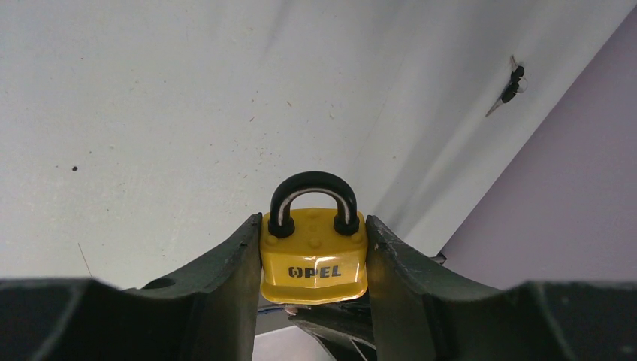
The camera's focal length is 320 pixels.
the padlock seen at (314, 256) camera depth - 129 millimeters
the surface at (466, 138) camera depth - 504 millimeters
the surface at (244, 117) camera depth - 283 millimeters
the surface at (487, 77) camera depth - 435 millimeters
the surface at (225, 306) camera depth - 75 millimeters
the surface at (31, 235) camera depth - 249 millimeters
